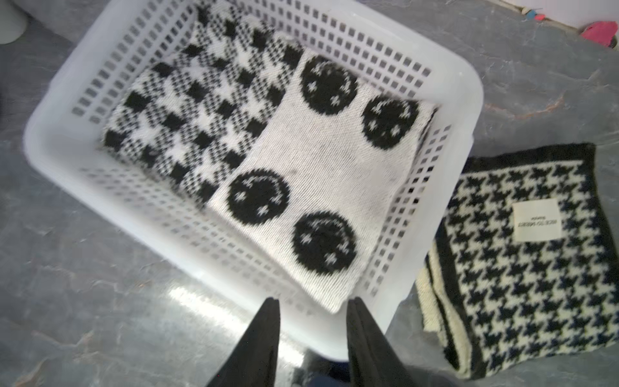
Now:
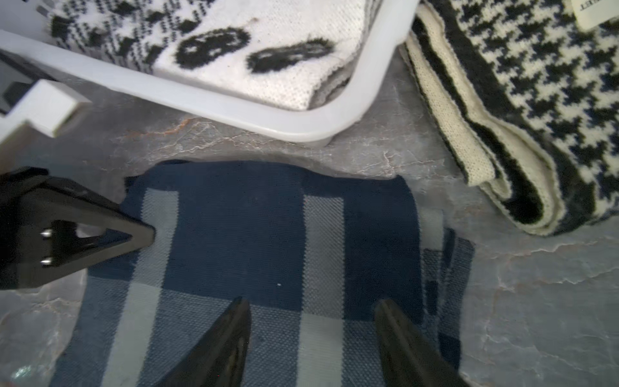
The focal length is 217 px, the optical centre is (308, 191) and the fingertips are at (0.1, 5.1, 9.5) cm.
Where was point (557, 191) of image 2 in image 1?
[469, 363]
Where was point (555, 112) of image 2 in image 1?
[483, 303]
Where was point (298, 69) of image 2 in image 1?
[333, 283]
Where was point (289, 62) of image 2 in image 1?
[327, 269]
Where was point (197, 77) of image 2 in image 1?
[245, 233]
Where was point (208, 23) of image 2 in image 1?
[252, 158]
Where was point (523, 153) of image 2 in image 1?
[457, 330]
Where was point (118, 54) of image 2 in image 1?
[169, 175]
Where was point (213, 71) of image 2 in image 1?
[263, 238]
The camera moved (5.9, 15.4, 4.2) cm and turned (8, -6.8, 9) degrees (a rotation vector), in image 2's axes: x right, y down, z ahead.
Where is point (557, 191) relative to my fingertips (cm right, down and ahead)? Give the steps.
Match in image 1: (469, 363)
Lens distortion: small, but non-square pixels can throw off triangulation
Depth by eye: about 12.3 cm
Right of the camera = (x - centre x) * depth / focal length = (557 - 308) * 12.3 / 217 = 14.1 cm
Down from the camera = (y - centre y) * depth / focal length = (191 - 191) * 12.3 / 217 = 0.0 cm
From the fingertips = (right, down, depth) - fingertips = (14.1, 0.0, 12.3) - (0.1, 5.1, 9.5) = (14.0, -5.1, 2.8) cm
Between the fingers? no
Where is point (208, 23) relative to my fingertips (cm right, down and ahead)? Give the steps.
Match in image 1: (252, 158)
Lens distortion: small
With the camera's turn undone = (252, 158) rotated by (-8, 6.8, -9) degrees = (277, 196)
Shift in y = 196 - 23 = 173 px
Pixels from centre = 196 - 191 = 5 px
Depth = (focal length * move down - pixels from centre * move ahead) / shift = (217 * 15.4 - 5 * 4.2) / 173 = (3341.8 - 21) / 173 = 3320.8 / 173 = 19.2 cm
Right of the camera: about -8.9 cm
Down from the camera: about -13.9 cm
From the fingertips = (right, down, depth) - fingertips = (-8.9, -13.9, 19.2) - (0.1, 5.1, 9.5) = (-9.0, -19.0, 9.7) cm
Between the fingers? no
